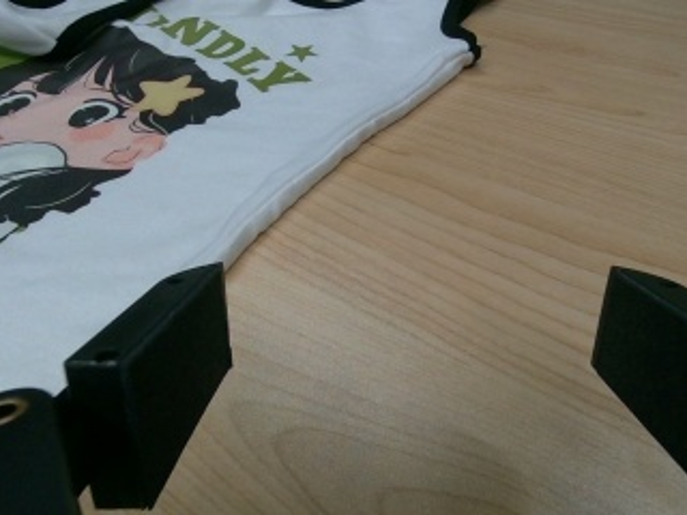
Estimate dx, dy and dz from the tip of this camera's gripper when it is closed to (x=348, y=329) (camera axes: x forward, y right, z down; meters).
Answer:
(0.031, -0.013, 0.013)

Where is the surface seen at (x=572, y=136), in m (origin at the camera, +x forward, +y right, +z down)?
(0.214, 0.108, -0.057)

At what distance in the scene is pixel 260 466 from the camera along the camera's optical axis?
11.5cm

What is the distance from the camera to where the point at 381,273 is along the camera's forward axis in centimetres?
15.8

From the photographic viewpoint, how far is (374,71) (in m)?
0.25

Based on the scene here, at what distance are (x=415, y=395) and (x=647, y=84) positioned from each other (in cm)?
23.4

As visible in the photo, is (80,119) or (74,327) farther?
(80,119)

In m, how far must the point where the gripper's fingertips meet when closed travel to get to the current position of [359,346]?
0.03

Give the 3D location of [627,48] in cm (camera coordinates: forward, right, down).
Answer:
(28.0, 17.8, -13.1)

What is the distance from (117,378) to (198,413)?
0.03m

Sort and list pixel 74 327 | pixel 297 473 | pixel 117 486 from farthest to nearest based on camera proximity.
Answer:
pixel 74 327, pixel 297 473, pixel 117 486

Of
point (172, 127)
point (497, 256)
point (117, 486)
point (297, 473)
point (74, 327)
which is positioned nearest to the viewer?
point (117, 486)

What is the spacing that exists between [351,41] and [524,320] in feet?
0.68

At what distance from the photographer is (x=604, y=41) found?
0.943 feet

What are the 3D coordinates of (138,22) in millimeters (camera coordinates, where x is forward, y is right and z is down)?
(281, -121, -140)

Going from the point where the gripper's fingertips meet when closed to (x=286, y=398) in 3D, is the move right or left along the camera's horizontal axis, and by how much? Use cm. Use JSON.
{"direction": "left", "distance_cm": 3.0}

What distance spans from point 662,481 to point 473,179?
123 millimetres

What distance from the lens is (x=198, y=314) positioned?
84 mm

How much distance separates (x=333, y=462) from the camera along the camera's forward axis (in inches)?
4.53

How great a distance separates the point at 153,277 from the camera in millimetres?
155

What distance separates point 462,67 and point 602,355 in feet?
0.67

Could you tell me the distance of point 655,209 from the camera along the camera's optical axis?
17.7 centimetres

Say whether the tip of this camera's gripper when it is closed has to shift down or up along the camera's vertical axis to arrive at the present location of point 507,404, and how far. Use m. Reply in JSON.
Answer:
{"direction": "down", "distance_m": 0.031}

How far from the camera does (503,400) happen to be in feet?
0.41

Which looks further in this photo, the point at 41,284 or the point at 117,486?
the point at 41,284

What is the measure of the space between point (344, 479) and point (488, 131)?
6.64 inches
